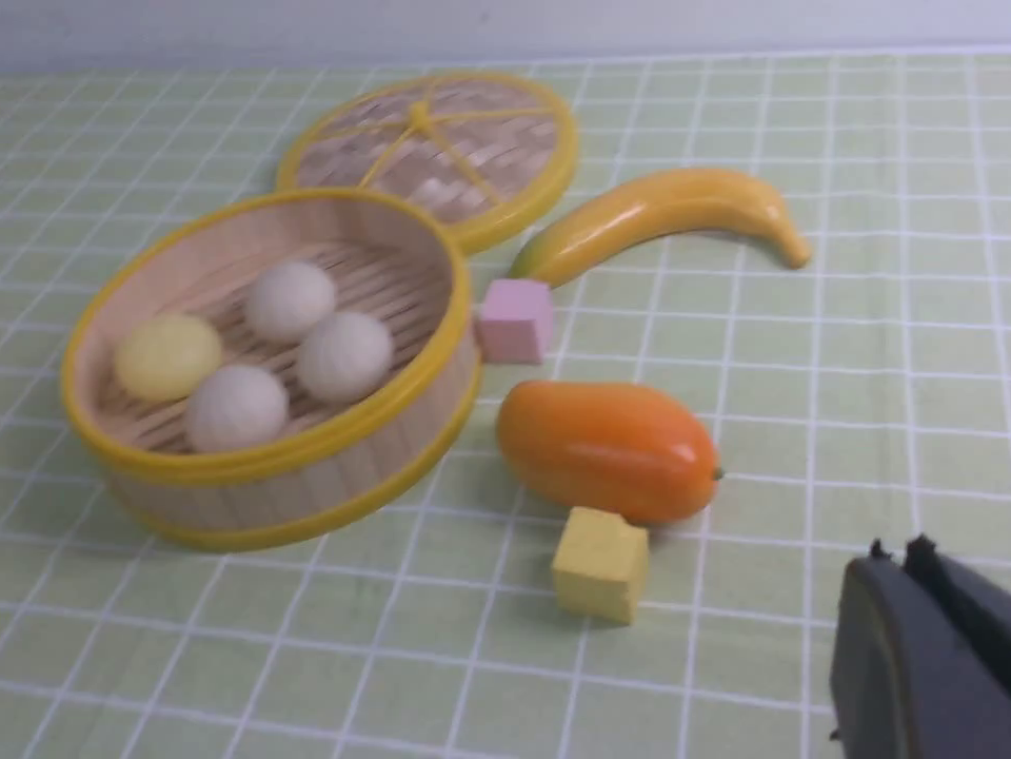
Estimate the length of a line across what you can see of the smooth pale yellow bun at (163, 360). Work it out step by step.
Real size ≈ 5.6 cm
Edges: (128, 392), (205, 322)
Apparent size = √((205 − 128)² + (392 − 322)²) = 104 px
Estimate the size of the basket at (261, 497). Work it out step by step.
Real size ≈ 20.6 cm
Edges: (94, 456), (467, 279)
Apparent size = √((467 − 94)² + (456 − 279)²) = 413 px
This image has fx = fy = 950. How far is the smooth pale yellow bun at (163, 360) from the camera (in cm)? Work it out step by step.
Depth = focal length × real size / apparent size = 950 × 5.6 / 104 = 51.2 cm
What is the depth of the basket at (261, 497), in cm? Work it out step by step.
Depth = focal length × real size / apparent size = 950 × 20.6 / 413 = 47.4 cm
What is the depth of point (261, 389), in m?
0.487
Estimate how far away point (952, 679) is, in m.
0.087
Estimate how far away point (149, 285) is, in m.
0.580
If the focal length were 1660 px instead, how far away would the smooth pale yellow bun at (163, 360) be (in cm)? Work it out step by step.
Depth = focal length × real size / apparent size = 1660 × 5.6 / 104 = 89.4 cm
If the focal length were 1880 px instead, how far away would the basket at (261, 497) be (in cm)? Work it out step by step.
Depth = focal length × real size / apparent size = 1880 × 20.6 / 413 = 93.8 cm
